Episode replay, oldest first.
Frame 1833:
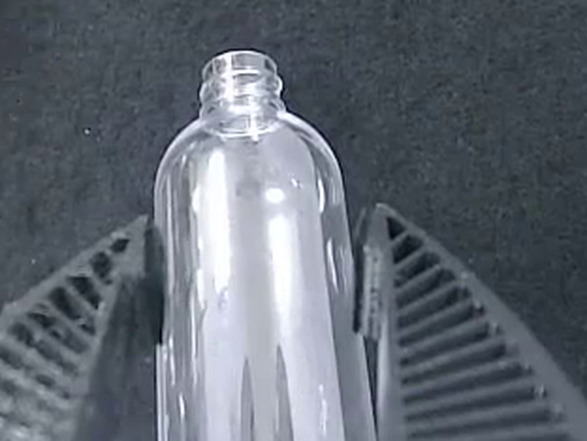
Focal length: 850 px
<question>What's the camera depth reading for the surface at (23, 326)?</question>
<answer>11.1 centimetres</answer>
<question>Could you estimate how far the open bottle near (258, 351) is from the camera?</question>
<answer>14.0 centimetres</answer>
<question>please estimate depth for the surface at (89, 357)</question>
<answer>10.9 centimetres</answer>
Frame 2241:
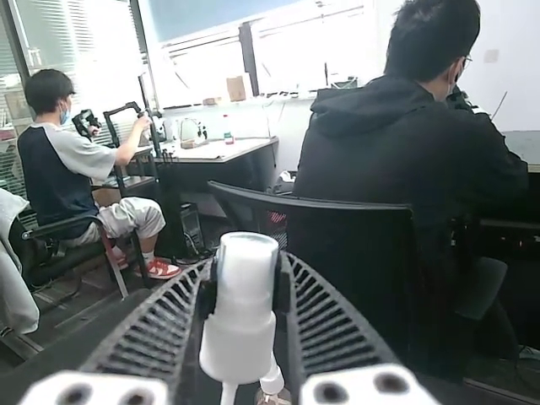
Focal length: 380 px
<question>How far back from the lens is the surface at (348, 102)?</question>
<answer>78.0 centimetres</answer>
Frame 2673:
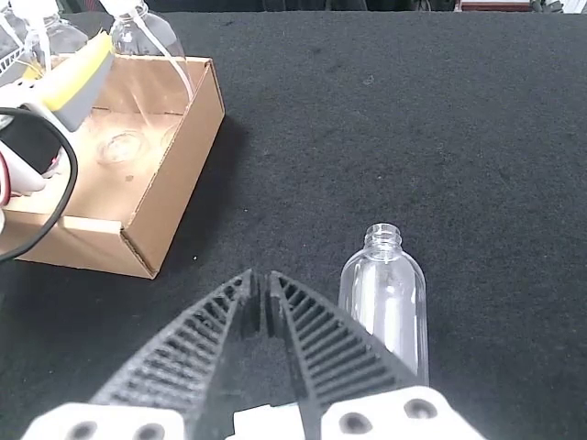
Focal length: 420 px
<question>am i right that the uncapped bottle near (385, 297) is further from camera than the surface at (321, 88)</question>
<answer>No</answer>
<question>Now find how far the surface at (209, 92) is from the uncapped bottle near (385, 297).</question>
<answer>19.1 centimetres</answer>
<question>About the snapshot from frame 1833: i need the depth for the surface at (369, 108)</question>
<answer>21.6 centimetres</answer>
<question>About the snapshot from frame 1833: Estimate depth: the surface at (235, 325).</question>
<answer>14.2 centimetres</answer>
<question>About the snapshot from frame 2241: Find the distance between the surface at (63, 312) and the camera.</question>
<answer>194.1 centimetres</answer>
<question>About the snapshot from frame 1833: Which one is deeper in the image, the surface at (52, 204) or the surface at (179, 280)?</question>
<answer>The surface at (52, 204)</answer>
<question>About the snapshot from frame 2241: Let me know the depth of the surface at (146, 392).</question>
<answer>7.3 centimetres</answer>
